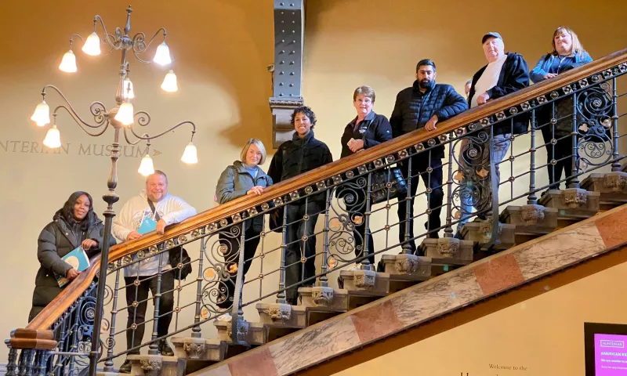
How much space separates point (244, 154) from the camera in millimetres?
5375

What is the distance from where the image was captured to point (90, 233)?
5.58 metres

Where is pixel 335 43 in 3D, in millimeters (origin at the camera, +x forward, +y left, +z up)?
(7336, -212, 1424)

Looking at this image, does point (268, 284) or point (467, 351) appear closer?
point (467, 351)

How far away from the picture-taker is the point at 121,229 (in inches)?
214

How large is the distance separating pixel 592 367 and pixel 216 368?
237 centimetres

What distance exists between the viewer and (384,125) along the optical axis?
206 inches

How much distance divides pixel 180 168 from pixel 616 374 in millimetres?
4290

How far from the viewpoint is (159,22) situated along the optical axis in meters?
7.44

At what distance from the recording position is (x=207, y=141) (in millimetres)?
7238

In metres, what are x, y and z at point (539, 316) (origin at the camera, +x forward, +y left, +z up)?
(4.79, -1.45, -0.83)

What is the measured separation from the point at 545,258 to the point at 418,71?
1.54m

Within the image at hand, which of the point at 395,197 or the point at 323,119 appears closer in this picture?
the point at 395,197

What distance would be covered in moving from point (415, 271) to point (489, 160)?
2.87 feet

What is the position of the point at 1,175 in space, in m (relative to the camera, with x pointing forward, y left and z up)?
(7.18, 3.01, 0.12)

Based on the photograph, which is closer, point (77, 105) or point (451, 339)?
point (451, 339)

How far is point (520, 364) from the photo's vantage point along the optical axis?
187 inches

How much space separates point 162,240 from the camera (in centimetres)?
494

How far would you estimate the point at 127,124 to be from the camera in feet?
13.9

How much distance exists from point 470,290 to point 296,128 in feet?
5.52

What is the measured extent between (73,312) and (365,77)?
3.71 m
